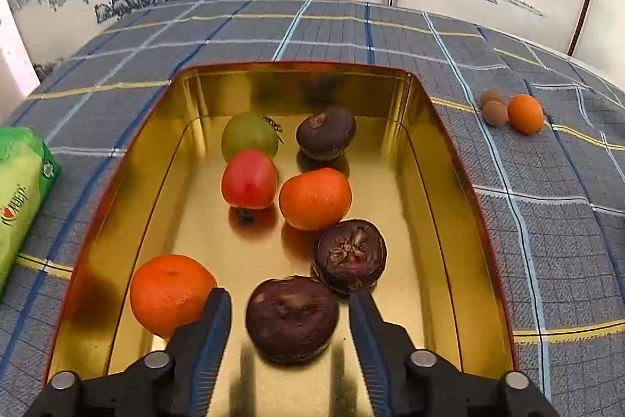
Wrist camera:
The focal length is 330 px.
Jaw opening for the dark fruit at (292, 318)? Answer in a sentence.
It's about 1.6 inches across.
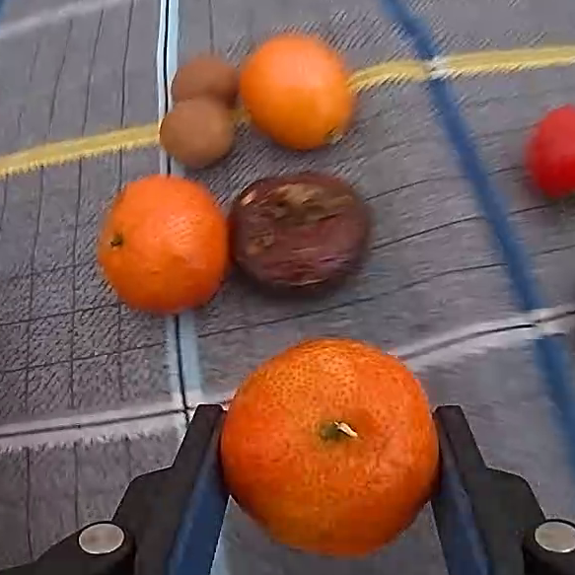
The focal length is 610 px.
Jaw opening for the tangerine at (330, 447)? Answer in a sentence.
It's about 1.5 inches across.
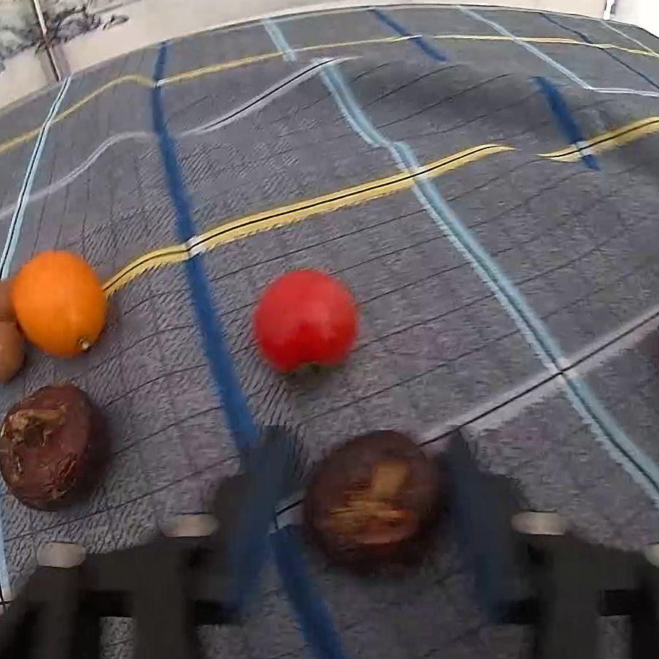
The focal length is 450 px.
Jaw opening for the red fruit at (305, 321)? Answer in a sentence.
It's about 1.3 inches across.
